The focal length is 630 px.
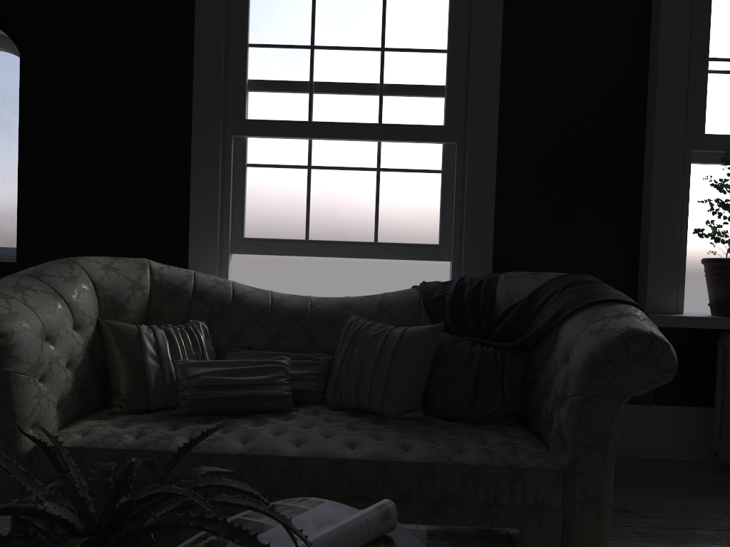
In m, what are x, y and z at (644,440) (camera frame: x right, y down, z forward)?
(1.74, 0.96, 3.93)

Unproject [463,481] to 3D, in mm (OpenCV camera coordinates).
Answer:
(361, 717, 2314)

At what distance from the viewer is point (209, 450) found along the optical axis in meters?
2.37

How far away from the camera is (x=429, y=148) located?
390 centimetres

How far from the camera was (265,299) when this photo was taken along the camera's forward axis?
133 inches

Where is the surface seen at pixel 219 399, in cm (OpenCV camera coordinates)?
(-64, 50, 277)

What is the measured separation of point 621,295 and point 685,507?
1.25 meters

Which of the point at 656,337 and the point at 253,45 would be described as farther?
the point at 253,45

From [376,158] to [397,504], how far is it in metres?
2.24

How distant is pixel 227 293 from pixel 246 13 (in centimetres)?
175

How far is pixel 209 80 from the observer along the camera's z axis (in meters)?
3.80

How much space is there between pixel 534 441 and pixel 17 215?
338 cm

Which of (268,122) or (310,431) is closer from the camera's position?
(310,431)

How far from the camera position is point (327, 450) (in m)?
2.38

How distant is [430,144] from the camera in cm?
390

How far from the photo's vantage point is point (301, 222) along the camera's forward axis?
3931mm

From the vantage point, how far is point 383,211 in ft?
12.9

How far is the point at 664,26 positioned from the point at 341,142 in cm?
204

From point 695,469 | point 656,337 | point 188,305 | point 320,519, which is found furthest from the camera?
point 695,469

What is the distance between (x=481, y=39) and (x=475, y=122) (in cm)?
49

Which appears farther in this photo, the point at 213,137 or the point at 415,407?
the point at 213,137

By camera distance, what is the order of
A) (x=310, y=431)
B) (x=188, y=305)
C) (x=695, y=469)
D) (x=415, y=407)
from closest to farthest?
(x=310, y=431)
(x=415, y=407)
(x=188, y=305)
(x=695, y=469)

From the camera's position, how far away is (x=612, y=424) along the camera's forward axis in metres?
2.28
